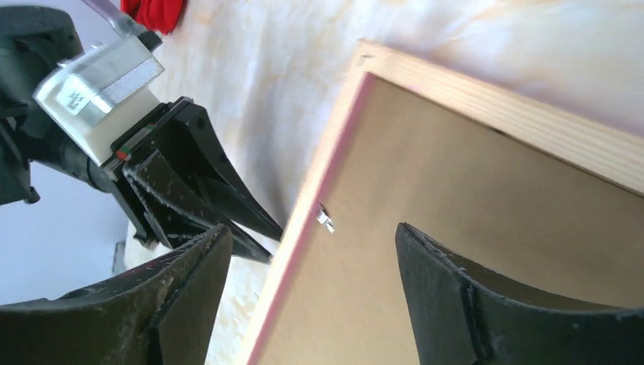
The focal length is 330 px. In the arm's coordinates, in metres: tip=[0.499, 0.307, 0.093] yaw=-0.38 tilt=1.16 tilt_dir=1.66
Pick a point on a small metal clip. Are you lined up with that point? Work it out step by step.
Small metal clip: at (325, 220)
Going straight down, the gripper lands at: (395, 226)
Gap right in the picture: about -0.060 m
Gap up in the picture: about 0.003 m
Picture right, in the arm's axes = (cos(yaw), sin(yaw)) = (cos(-0.38), sin(-0.38)) = (0.929, -0.371)
Picture up, in the arm's axes = (-sin(yaw), cos(yaw)) = (0.371, 0.929)
Move = gap right * picture right + gap up * picture up = -0.060 * (0.929, -0.371) + 0.003 * (0.371, 0.929) = (-0.055, 0.025) m
Target = tip + move = (0.499, 0.307) + (-0.055, 0.025) = (0.444, 0.332) m
Distance to move = sqrt((-0.055)^2 + 0.025^2) = 0.060 m
Lined up (within 0.02 m)? 0.060 >= 0.02, so no
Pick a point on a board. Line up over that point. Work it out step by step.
Board: at (448, 156)
Going straight down, the gripper lands at: (395, 226)
Gap right in the picture: about 0.035 m
Gap up in the picture: about 0.037 m
Picture right, in the arm's axes = (cos(yaw), sin(yaw)) = (cos(-0.38), sin(-0.38)) = (0.929, -0.371)
Picture up, in the arm's axes = (-sin(yaw), cos(yaw)) = (0.371, 0.929)
Move = gap right * picture right + gap up * picture up = 0.035 * (0.929, -0.371) + 0.037 * (0.371, 0.929) = (0.046, 0.021) m
Target = tip + move = (0.499, 0.307) + (0.046, 0.021) = (0.545, 0.328) m
Distance to move = sqrt(0.046^2 + 0.021^2) = 0.051 m
Lined up to begin with (within 0.02 m)? 0.051 >= 0.02, so no
